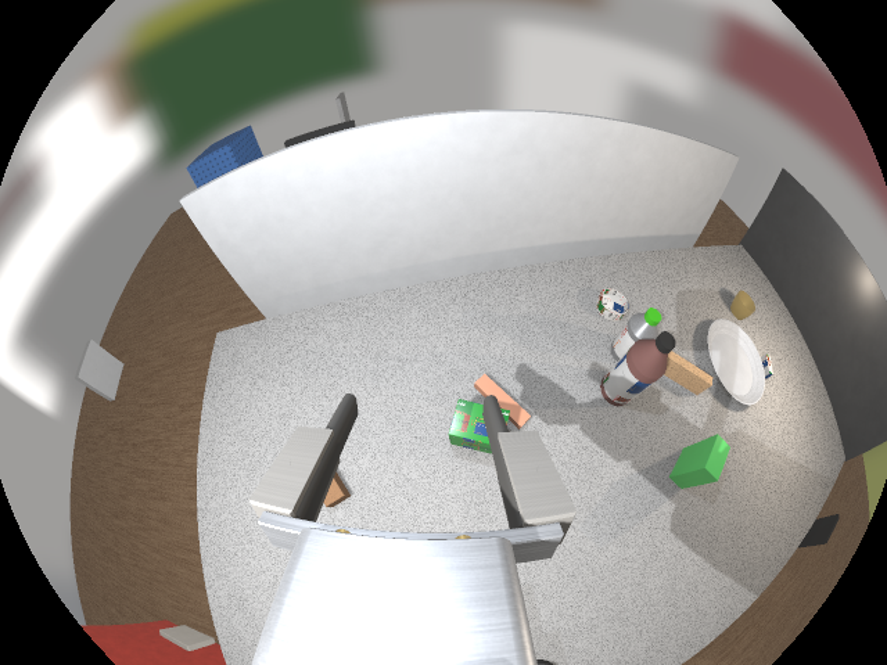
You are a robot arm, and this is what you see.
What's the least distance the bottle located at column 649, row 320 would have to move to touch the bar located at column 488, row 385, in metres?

Roughly 0.219 m

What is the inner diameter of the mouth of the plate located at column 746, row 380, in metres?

Roughly 0.226 m

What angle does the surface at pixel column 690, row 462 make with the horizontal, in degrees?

Roughly 90°

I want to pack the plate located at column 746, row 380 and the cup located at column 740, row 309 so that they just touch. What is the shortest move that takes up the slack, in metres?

Roughly 0.062 m

